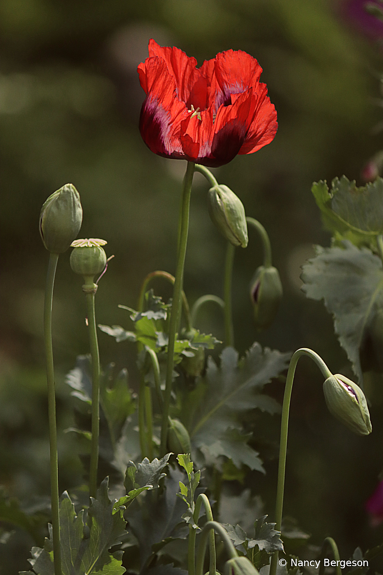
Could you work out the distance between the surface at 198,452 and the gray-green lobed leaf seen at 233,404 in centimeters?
4.4 cm.
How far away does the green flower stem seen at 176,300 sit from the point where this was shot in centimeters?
54.2 cm.
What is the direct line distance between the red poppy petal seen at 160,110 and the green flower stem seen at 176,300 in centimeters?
11.3 cm.
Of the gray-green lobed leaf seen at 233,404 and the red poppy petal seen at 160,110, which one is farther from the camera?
The gray-green lobed leaf.
